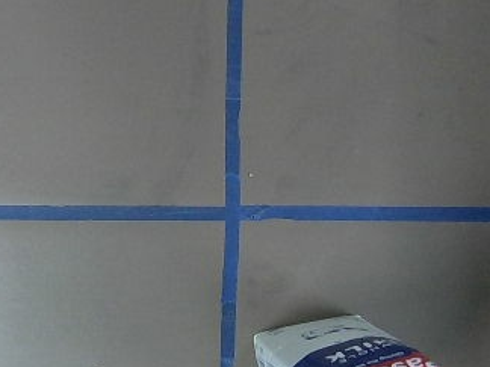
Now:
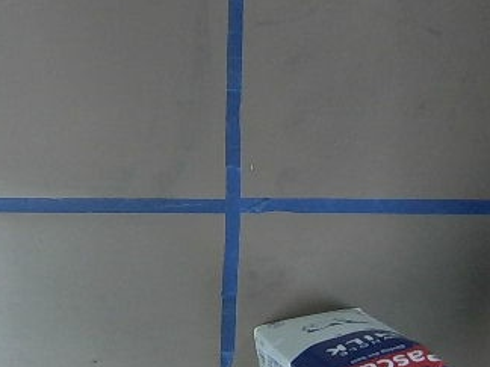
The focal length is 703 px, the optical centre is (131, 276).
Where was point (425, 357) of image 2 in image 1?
[424, 364]
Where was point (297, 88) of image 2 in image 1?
[296, 96]
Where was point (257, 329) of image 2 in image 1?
[257, 337]
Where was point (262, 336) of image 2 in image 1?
[261, 343]
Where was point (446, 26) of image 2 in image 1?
[444, 35]
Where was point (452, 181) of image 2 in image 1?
[451, 189]
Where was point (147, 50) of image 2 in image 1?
[147, 59]
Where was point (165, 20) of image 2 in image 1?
[165, 29]
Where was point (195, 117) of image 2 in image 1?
[195, 125]
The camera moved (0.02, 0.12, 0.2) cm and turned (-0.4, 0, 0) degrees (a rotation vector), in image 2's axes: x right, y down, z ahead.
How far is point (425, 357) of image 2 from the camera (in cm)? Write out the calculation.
Same point in image 1: (424, 364)
Lens distortion: small
Without the rotation = (424, 364) rotated by (0.4, 0, 0) degrees = (424, 359)
Disparity in y = 359 - 357 = 2 px, too small to triangulate
Depth by eye ~ 31.9 cm
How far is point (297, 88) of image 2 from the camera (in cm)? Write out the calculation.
Same point in image 1: (296, 96)
Lens distortion: small
Without the rotation = (296, 96) rotated by (0.4, 0, 0) degrees = (296, 91)
Disparity in y = 91 - 88 = 3 px, too small to triangulate
Depth by eye ~ 46.1 cm
